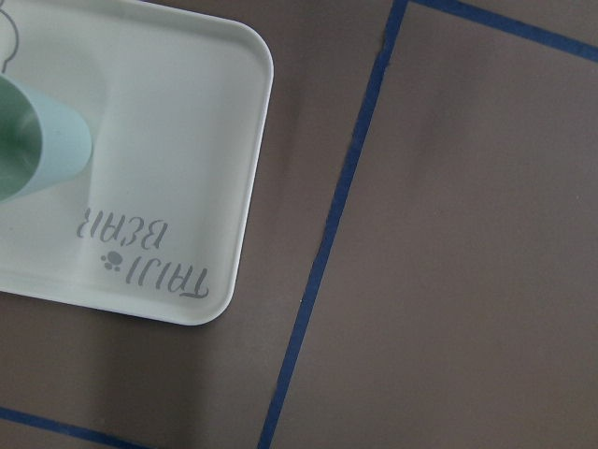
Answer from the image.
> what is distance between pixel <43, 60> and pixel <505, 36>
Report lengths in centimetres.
33.0 cm
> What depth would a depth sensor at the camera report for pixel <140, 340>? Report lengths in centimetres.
33.8 cm
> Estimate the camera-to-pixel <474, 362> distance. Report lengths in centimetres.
34.8 cm
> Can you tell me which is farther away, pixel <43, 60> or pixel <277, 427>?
pixel <277, 427>
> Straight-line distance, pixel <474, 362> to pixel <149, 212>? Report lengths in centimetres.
28.1 cm
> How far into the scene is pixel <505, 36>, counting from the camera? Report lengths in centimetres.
31.1 cm
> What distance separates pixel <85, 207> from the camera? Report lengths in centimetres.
32.0 cm
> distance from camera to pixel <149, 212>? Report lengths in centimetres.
32.2 cm
